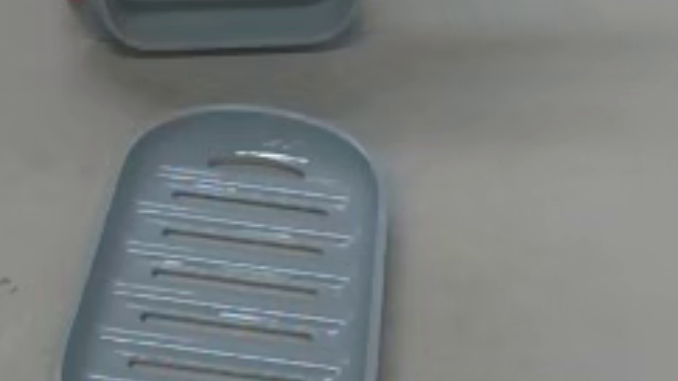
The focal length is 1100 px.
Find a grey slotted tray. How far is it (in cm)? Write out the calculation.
Pixel: (219, 359)
Edges: (91, 264), (376, 346)
Apparent size = sqrt((376 - 91)**2 + (346 - 264)**2) = 297 px
True size ~ 5.6 cm
Depth = focal length * true size / apparent size = 1100 * 5.6 / 297 = 20.7 cm
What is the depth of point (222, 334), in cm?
20.2
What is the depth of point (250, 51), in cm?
26.5
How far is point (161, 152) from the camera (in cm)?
23.4
